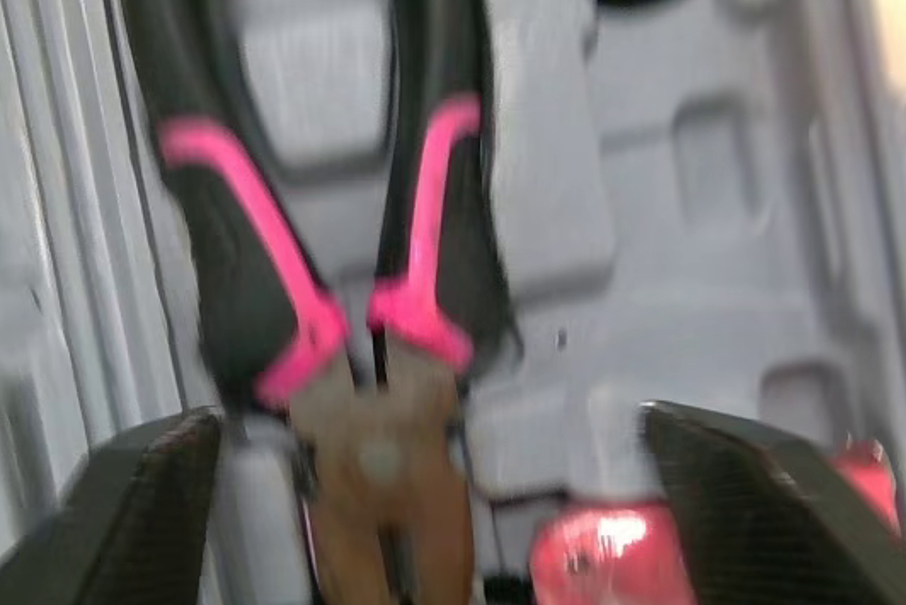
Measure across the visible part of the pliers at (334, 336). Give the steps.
Actual span ~ 4.9 cm
Endpoints: (204, 349), (509, 319)
Apparent span = sqrt((509 - 204)**2 + (349 - 319)**2) = 306 px
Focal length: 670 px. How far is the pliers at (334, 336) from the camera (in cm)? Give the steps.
Depth = focal length * actual span / apparent span = 670 * 4.9 / 306 = 10.7 cm
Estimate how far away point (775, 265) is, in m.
0.11
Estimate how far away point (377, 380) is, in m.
0.10
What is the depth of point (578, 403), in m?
0.11
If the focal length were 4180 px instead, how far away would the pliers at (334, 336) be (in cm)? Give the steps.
Depth = focal length * actual span / apparent span = 4180 * 4.9 / 306 = 66.9 cm
